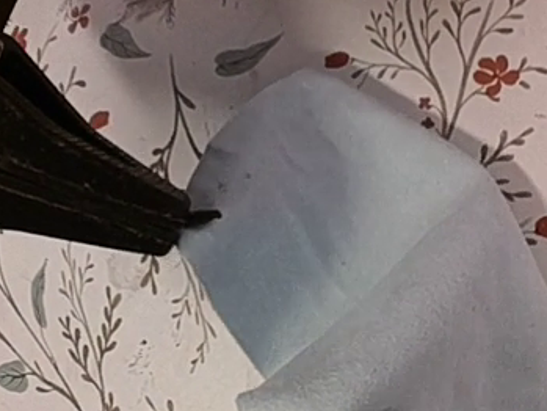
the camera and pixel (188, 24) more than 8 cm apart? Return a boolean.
true

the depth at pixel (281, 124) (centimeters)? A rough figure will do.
Along the camera's viewing axis, pixel (281, 124) is 14 cm out.

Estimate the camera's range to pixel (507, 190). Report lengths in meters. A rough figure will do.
Pixel (507, 190) is at a depth of 0.14 m.

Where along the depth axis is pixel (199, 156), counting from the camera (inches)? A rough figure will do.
The depth of pixel (199, 156) is 7 in.

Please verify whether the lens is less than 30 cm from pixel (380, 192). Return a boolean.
true

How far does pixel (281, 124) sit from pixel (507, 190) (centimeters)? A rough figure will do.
A straight line from pixel (507, 190) to pixel (281, 124) would be 7 cm long.

